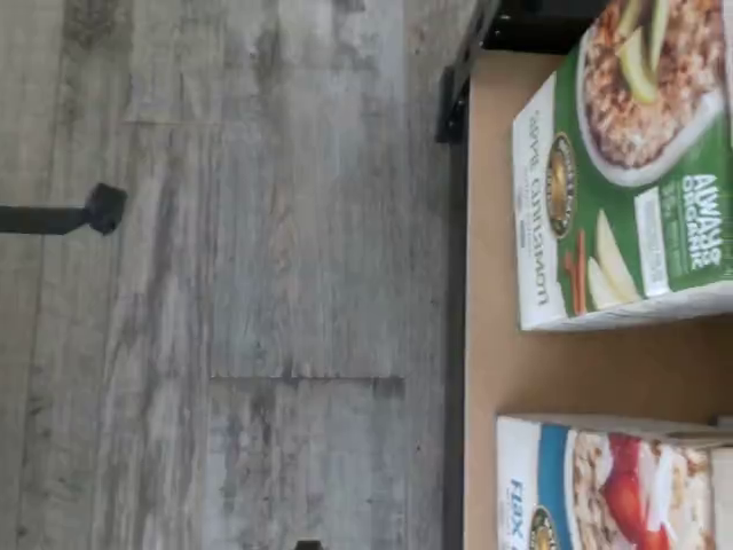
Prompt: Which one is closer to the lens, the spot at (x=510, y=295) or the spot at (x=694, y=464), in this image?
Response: spot at (x=694, y=464)

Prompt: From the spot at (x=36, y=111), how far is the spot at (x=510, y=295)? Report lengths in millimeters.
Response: 352

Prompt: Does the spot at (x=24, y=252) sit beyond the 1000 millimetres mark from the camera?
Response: No

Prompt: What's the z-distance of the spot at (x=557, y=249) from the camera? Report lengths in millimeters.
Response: 332

